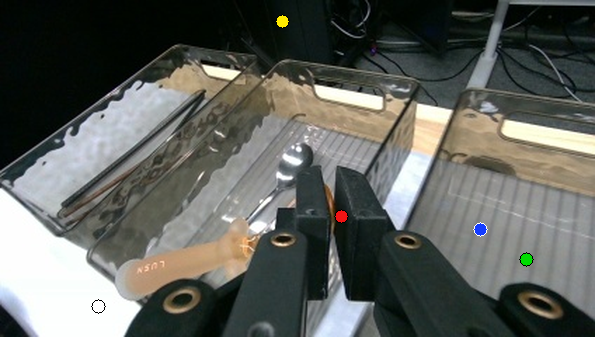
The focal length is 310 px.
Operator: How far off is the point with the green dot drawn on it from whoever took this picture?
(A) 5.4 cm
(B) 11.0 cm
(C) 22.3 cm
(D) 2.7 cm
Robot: C
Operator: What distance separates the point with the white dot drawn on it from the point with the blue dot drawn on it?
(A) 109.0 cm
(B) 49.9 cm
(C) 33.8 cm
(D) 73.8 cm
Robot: C
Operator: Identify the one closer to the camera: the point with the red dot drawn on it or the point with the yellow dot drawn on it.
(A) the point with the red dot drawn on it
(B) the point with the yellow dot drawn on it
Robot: A
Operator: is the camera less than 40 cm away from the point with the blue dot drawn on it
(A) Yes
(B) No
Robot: A
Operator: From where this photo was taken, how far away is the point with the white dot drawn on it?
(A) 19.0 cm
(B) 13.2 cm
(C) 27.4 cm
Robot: C
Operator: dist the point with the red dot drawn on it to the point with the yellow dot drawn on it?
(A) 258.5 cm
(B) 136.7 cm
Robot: B
